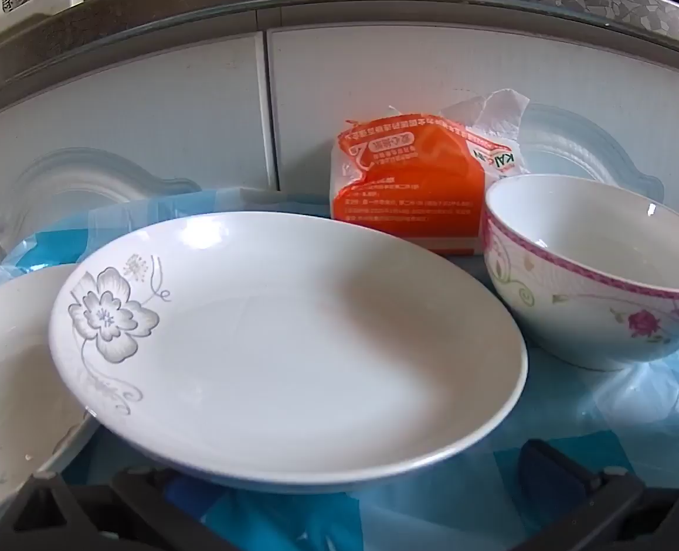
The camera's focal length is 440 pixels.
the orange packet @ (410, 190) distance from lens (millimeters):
236
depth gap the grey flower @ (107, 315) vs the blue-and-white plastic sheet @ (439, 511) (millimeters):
27
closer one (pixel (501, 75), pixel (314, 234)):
pixel (314, 234)
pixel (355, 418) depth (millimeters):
149
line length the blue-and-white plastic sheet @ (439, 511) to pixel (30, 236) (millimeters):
370
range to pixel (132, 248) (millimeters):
176
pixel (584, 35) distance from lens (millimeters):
253
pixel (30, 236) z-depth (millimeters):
308
